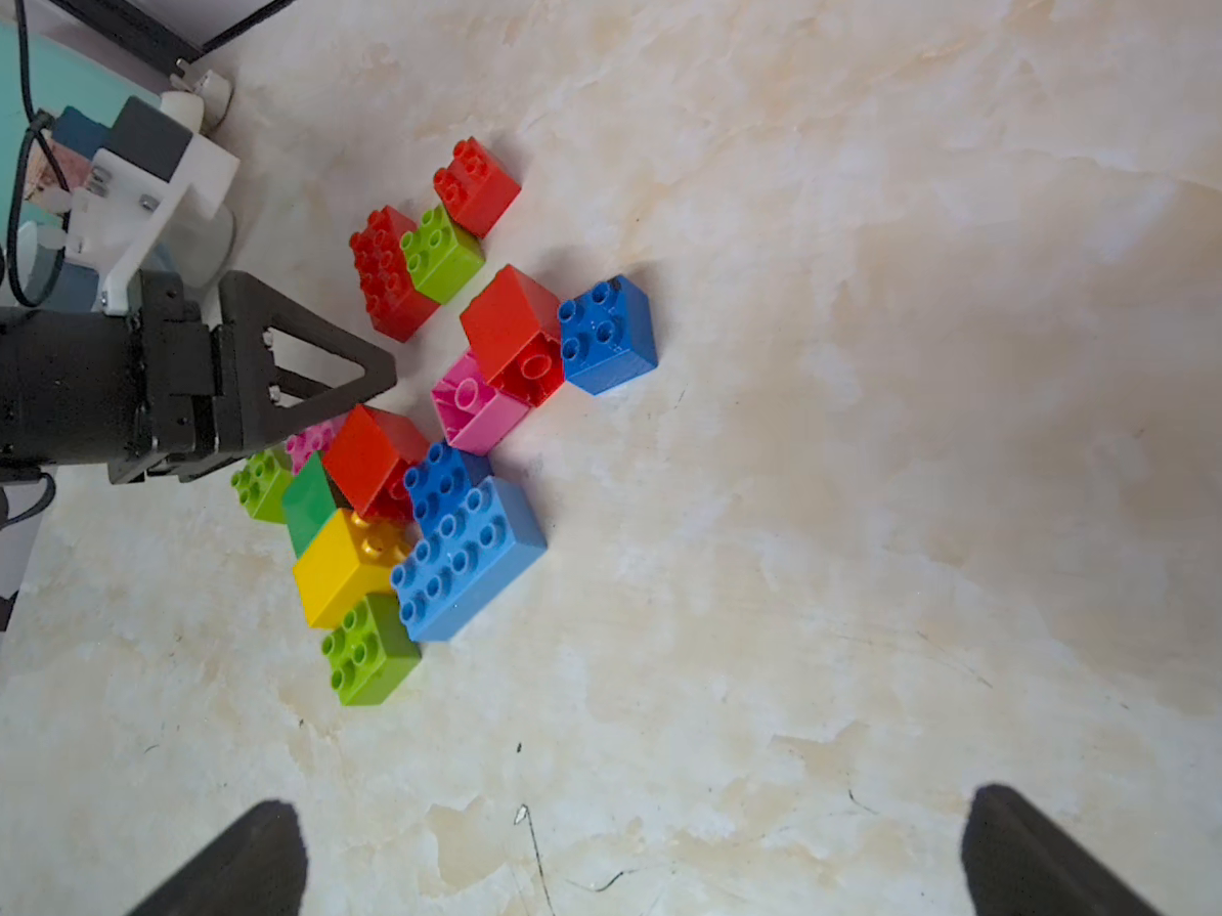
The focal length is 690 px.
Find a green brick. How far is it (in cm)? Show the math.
Location: (368, 648)
Endpoints: (334, 690), (399, 620)
Apparent size = sqrt((399 - 334)^2 + (690 - 620)^2) = 96 px
True size ≈ 3.8 cm
Depth = focal length * true size / apparent size = 690 * 3.8 / 96 = 27.3 cm
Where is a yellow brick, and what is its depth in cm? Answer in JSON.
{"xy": [348, 562], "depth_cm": 29.2}
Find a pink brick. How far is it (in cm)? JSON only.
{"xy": [478, 412], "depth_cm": 28.6}
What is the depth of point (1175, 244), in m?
0.187
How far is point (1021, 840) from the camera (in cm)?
8.4
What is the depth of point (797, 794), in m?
0.204
